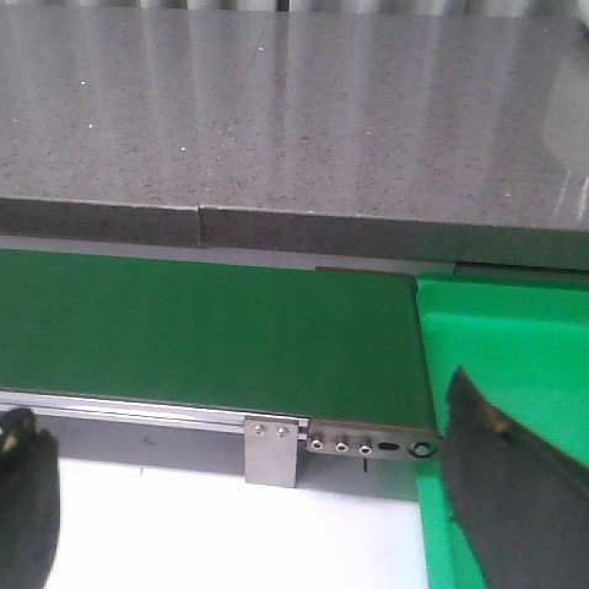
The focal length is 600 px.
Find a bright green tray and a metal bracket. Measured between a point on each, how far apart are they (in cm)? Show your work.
Bright green tray: pixel (544, 349), depth ≈ 51.0 cm
Metal bracket: pixel (270, 438), depth ≈ 38.0 cm
Gap across the image ≈ 24.0 cm
Depth gap = 51.0 − 38.0 = 13.0 cm
Distance = √(gap across the image² + depth gap²) = √(24.0² + 13.0²) = 27.3 cm
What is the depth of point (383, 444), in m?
0.367
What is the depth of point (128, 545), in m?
0.383
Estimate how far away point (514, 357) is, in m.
0.503
